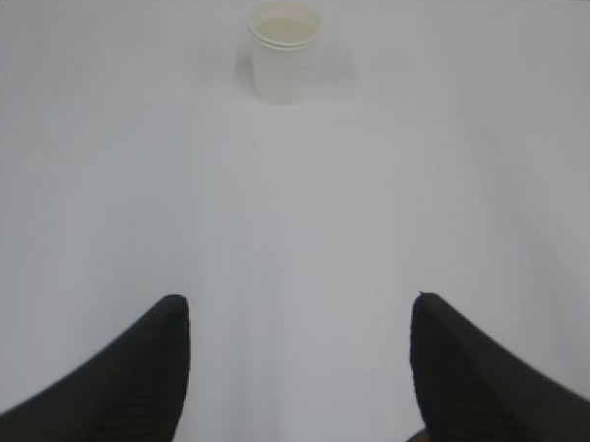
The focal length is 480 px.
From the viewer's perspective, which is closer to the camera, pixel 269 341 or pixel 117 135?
pixel 269 341

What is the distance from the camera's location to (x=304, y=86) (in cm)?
50.9

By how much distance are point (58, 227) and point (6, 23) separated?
30.5 cm

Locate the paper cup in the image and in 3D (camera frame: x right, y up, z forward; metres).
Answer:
(284, 52), at (-0.010, 0.161, 0.453)

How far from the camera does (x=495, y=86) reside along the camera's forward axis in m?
0.56

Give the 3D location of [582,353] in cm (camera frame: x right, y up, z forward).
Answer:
(22.7, -10.5, 38.7)

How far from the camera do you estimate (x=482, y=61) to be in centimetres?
58.5

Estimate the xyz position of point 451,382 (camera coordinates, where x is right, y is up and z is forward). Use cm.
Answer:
(3.1, -3.2, 9.6)

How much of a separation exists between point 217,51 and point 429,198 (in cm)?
30.0

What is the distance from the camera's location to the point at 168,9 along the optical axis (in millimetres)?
594

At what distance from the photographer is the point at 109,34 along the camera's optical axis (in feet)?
1.83

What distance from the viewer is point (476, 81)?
563mm

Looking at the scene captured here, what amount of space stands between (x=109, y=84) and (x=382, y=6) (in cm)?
36.6

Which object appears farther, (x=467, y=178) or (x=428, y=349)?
(x=467, y=178)

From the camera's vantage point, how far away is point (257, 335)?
37.4 cm

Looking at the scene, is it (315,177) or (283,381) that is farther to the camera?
(315,177)

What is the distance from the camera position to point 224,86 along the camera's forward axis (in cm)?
52.7

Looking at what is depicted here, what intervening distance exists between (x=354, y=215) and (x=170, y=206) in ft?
0.55
